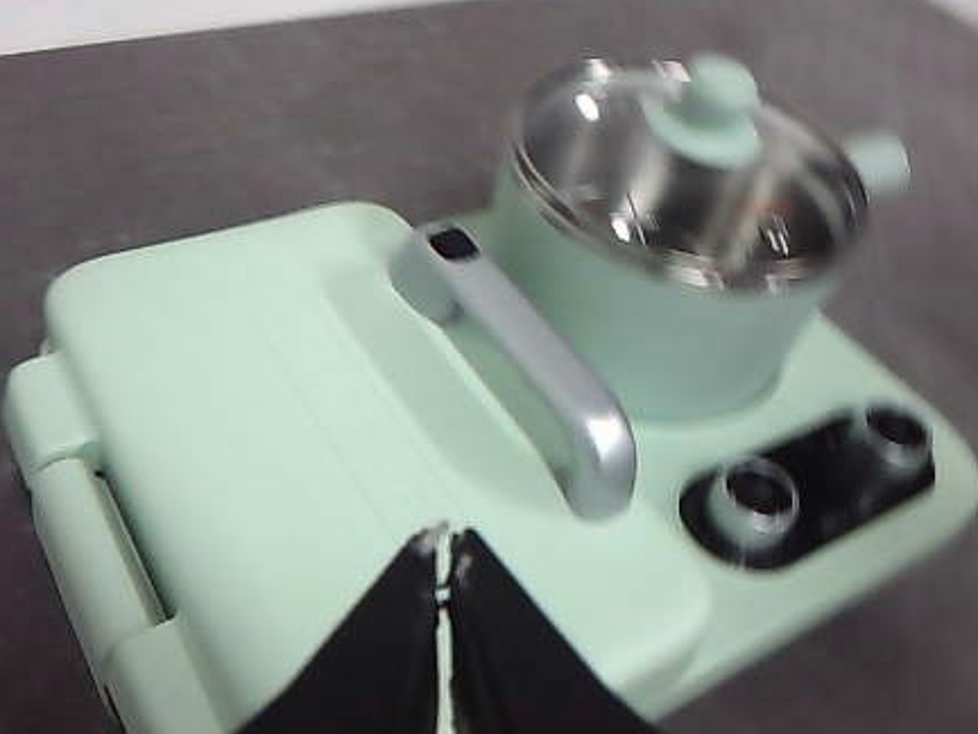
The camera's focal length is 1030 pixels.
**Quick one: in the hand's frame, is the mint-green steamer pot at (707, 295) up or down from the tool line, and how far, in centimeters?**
You'd move 5.9 centimeters down.

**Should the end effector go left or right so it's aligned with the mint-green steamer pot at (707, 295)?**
Right for the mint-green steamer pot at (707, 295).

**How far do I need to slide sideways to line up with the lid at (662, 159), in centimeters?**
9.0 centimeters right, approximately.

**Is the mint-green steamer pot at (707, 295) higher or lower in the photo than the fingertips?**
The mint-green steamer pot at (707, 295) is higher in the photo.

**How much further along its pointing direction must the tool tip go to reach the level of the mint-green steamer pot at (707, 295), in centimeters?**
26.6 centimeters or so.

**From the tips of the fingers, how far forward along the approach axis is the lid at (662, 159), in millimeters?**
About 322 millimeters, forward only.

